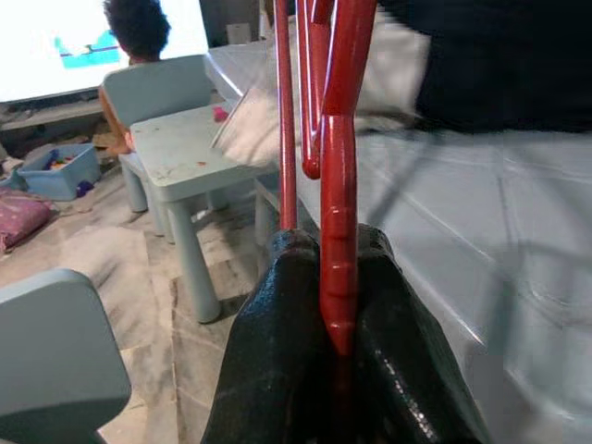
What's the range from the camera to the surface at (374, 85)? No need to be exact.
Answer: 10 inches
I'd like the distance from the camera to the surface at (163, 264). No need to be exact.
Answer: 54 inches
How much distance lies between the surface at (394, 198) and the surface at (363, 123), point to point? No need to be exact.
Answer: 4 inches
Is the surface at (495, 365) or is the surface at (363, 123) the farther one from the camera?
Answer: The surface at (363, 123)
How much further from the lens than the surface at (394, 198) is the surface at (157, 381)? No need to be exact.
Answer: 31 inches
